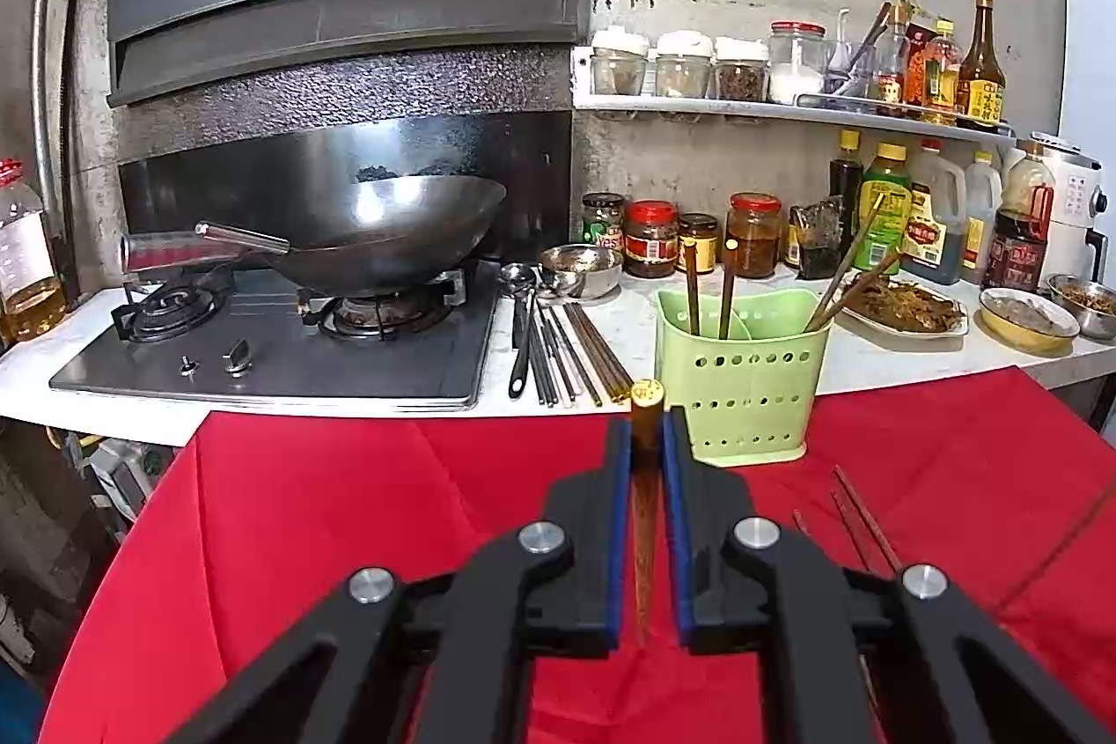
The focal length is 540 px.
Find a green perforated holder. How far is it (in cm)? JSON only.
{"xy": [745, 389], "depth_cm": 42.8}
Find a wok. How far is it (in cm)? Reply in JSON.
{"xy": [384, 222], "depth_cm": 75.9}
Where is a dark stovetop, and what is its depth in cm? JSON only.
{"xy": [296, 361], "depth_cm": 55.9}
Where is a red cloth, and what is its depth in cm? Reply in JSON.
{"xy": [975, 472], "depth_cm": 43.2}
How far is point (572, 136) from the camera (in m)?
0.843
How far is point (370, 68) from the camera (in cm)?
73.7
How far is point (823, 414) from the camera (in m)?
0.531
